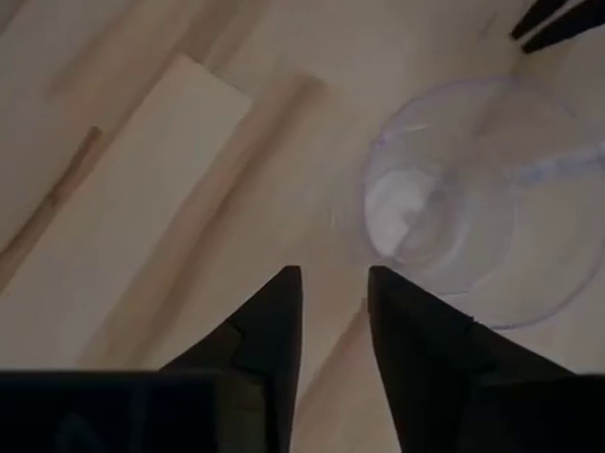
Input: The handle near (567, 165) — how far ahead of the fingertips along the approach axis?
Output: 4.5 inches
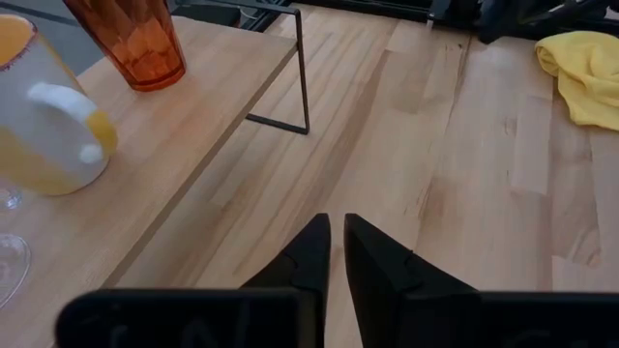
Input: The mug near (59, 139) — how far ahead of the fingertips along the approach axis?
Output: 3.7 inches
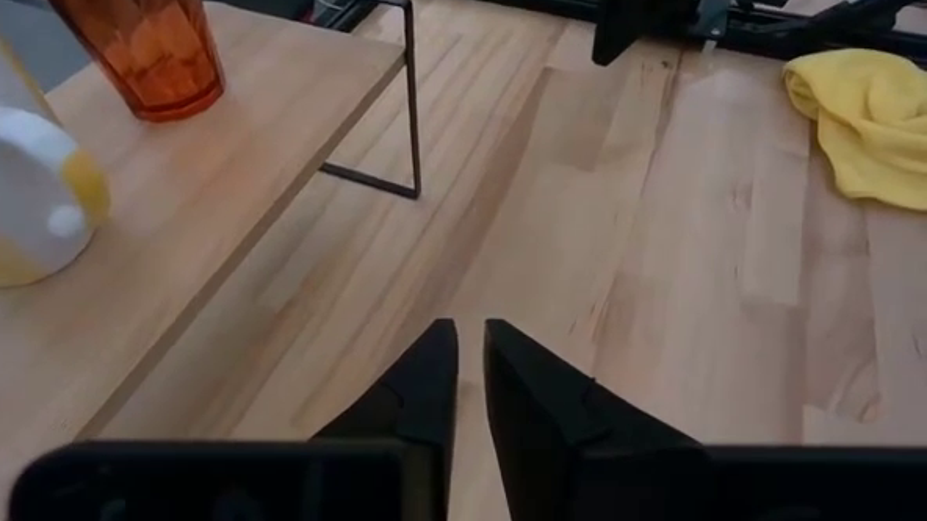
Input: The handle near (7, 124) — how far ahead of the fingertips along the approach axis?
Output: 3.2 inches
